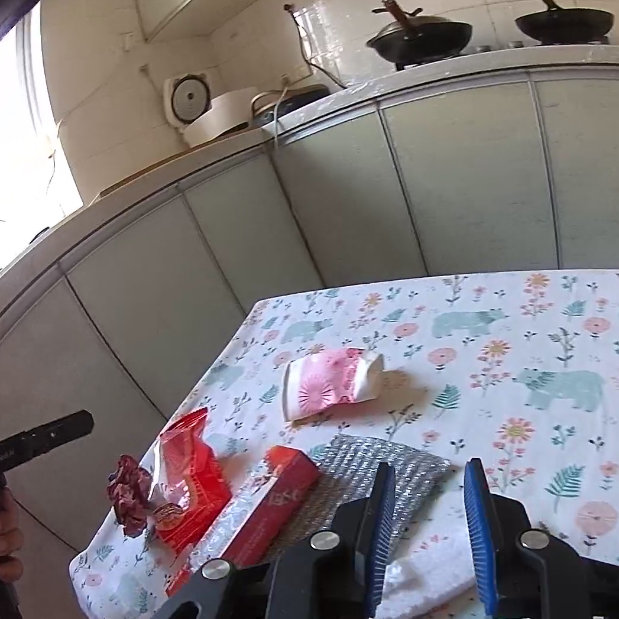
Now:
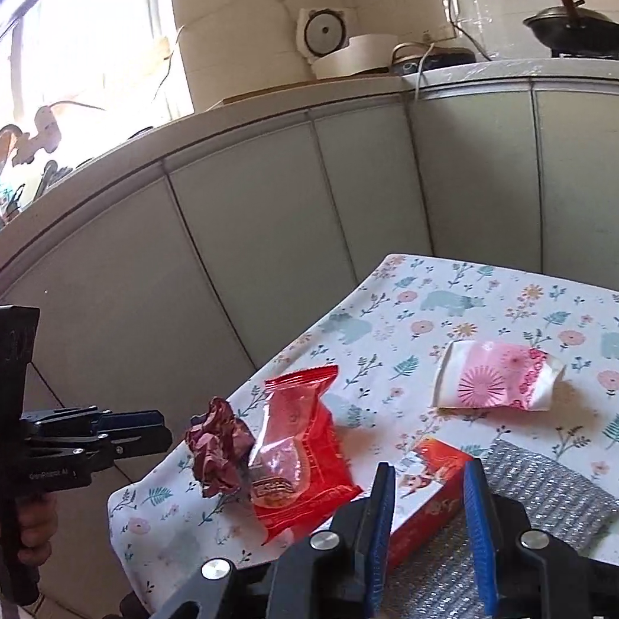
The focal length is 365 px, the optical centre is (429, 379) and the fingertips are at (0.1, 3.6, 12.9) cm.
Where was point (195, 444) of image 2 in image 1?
[113, 494]
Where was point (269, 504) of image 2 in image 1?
[167, 526]
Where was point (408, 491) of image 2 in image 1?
[255, 489]
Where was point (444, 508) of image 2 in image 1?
[288, 498]
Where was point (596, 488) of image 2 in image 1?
[424, 454]
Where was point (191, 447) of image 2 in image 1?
[110, 498]
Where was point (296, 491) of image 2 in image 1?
[184, 511]
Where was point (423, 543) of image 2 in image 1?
[277, 530]
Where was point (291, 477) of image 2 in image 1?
[180, 502]
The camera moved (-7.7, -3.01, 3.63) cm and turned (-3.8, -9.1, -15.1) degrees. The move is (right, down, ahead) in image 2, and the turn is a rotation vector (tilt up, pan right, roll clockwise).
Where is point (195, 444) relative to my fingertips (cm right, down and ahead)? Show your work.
In image 1: (113, 494)
Lens distortion: significant, but it mostly cancels in the depth
Corrected for the turn = (113, 494) rotated by (3.8, 9.1, 15.1) degrees = (192, 389)
Disparity in y = 389 - 444 = -55 px
Pixels from centre = 389 - 379 = 10 px
Depth = (focal length * move down - pixels from centre * move ahead) / disparity = (365 * (-3.01) - 10 * 3.63) / (-55) = (-1098.65 - 36.3) / (-55) = -1134.95 / (-55) = 20.6 cm
Right of the camera: about -15.6 cm
Down from the camera: about 4.4 cm
Offset = (right, down, depth) - fingertips = (-15.6, 4.4, 20.6) - (0.1, 3.6, 12.9) = (-15.7, 0.8, 7.7) cm
If I closed now, would that point be between the fingertips? no
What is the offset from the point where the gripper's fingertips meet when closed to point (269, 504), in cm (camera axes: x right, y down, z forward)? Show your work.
In image 1: (167, 526)
Lens distortion: too large to triangulate
Depth: about 18.7 cm
Right of the camera: about -9.2 cm
Down from the camera: about 7.2 cm
Offset = (right, down, depth) - fingertips = (-9.2, 7.2, 18.7) - (0.1, 3.6, 12.9) = (-9.3, 3.6, 5.8) cm
If I closed now, would that point be between the fingertips? no
